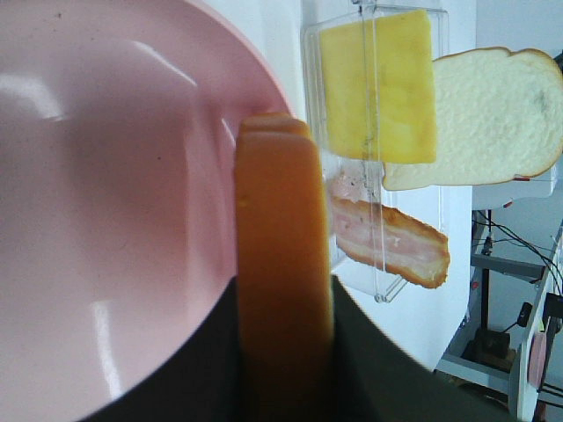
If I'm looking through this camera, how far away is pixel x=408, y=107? Looking through the camera, pixel x=408, y=107 is about 0.242 m away.
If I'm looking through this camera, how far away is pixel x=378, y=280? Looking through the camera, pixel x=378, y=280 is about 0.285 m away.
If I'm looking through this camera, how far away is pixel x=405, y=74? Looking through the camera, pixel x=405, y=74 is about 0.237 m away.
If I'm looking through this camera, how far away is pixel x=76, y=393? Looking through the camera, pixel x=76, y=393 is about 0.171 m away.
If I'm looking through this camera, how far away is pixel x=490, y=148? Looking through the camera, pixel x=490, y=148 is about 0.334 m away.
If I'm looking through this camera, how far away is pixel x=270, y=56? Looking through the camera, pixel x=270, y=56 is about 0.253 m away.
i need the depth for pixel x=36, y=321 From where the picture was taken, pixel x=36, y=321 is about 0.156 m away.
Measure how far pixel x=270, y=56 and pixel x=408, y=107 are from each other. The straight-line distance between pixel x=270, y=56 and pixel x=408, y=107 is 0.084 m.
